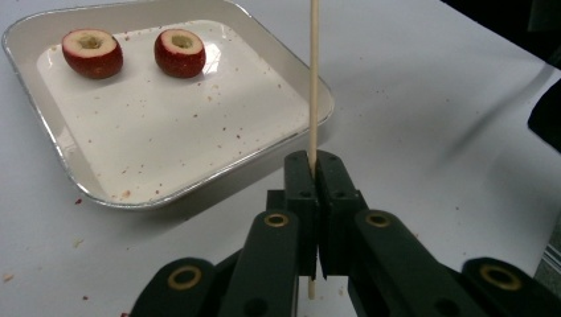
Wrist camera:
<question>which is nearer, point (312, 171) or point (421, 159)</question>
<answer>point (312, 171)</answer>
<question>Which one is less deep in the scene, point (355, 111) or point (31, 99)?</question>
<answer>point (31, 99)</answer>
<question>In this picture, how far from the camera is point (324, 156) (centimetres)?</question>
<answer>9.6</answer>
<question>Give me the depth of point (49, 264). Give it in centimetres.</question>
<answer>11.2</answer>
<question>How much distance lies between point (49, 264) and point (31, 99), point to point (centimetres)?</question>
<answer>7.6</answer>
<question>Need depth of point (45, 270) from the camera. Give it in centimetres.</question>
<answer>11.1</answer>
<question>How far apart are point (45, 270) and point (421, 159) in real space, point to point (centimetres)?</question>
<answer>21.2</answer>
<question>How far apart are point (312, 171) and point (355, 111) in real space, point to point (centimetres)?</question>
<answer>13.1</answer>
